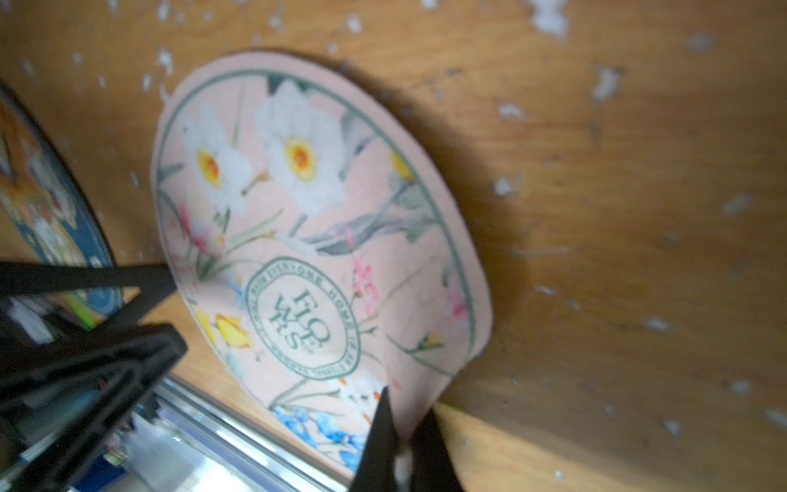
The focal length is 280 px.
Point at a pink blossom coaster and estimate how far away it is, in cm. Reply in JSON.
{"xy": [324, 260], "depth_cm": 8.7}
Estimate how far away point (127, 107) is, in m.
0.109
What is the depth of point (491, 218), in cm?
6.5
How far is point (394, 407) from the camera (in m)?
0.077
